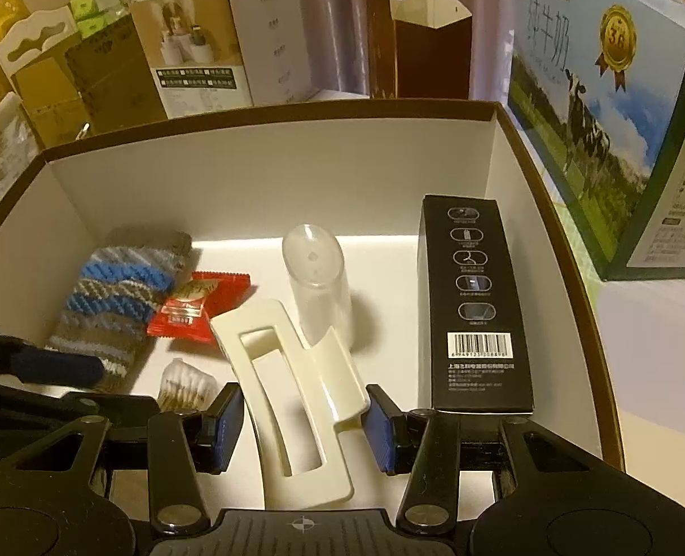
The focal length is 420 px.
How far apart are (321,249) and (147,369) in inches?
5.98

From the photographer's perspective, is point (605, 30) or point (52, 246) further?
point (52, 246)

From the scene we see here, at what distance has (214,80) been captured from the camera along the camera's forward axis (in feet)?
1.257

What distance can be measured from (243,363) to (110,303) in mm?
189

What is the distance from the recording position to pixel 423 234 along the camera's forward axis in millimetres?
227

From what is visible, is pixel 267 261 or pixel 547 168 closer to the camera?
pixel 267 261

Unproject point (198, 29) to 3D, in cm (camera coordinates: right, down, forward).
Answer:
(-13.2, -24.2, 33.8)

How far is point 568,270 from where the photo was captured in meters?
0.152

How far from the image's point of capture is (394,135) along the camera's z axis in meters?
0.254

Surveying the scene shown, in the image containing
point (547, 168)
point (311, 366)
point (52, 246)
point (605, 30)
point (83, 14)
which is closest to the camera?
point (311, 366)

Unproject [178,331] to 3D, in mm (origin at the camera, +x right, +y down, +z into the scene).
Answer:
(-104, 34, 253)

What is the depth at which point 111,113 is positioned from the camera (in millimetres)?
918

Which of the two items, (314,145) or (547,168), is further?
(547,168)

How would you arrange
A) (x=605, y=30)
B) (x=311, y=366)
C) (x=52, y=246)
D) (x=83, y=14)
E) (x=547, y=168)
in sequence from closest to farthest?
(x=311, y=366) < (x=605, y=30) < (x=52, y=246) < (x=547, y=168) < (x=83, y=14)

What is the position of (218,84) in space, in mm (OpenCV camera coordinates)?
(-123, -200, 388)

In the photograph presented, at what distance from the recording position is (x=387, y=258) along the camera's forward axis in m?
0.310

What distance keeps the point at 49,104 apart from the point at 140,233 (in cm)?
86.3

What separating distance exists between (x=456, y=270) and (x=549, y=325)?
0.171 ft

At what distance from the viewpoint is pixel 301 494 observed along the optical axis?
0.379 ft

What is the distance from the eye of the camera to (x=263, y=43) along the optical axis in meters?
0.374

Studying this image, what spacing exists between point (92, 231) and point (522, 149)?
343 millimetres

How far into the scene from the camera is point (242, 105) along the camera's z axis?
1.311ft

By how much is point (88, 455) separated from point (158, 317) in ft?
0.682
